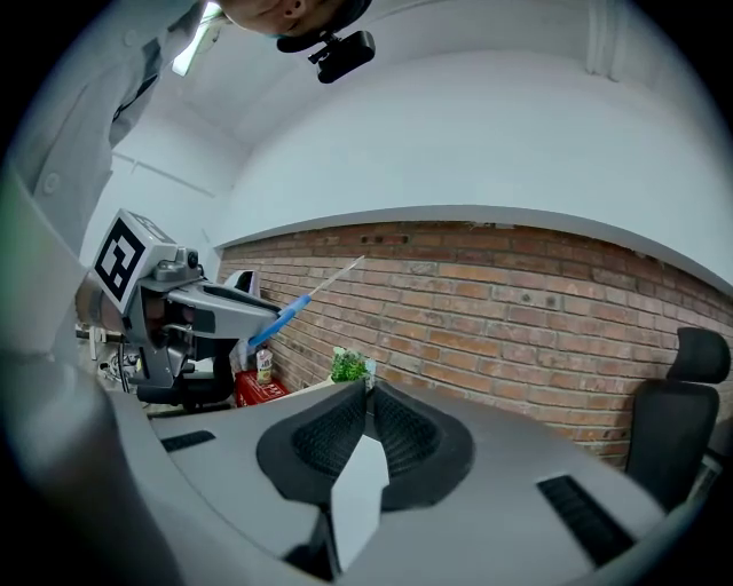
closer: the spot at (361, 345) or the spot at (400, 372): The spot at (400, 372).
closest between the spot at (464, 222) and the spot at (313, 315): The spot at (464, 222).
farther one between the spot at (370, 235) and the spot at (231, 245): The spot at (231, 245).
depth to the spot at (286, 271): 1060 mm.
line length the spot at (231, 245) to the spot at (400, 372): 2195 mm.
